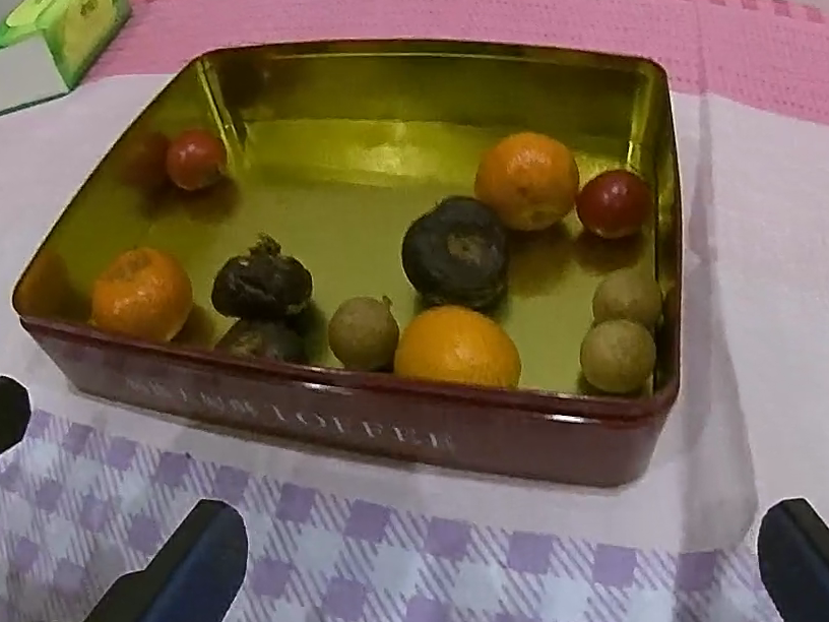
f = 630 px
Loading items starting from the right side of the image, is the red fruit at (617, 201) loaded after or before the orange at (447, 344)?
before
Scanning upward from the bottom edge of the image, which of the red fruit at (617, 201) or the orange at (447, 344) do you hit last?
the red fruit
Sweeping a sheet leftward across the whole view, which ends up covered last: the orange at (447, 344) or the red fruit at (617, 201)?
the orange
